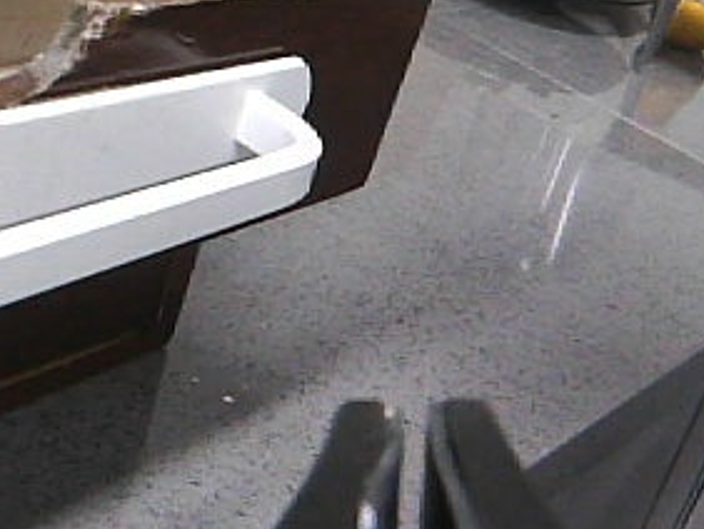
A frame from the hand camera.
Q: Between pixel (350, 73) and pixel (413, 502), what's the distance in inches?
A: 11
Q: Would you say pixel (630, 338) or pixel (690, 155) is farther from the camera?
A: pixel (690, 155)
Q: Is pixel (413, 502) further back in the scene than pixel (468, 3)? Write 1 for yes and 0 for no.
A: 0
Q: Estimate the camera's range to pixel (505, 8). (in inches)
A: 41
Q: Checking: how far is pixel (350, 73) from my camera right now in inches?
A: 14
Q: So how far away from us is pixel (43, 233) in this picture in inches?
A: 9
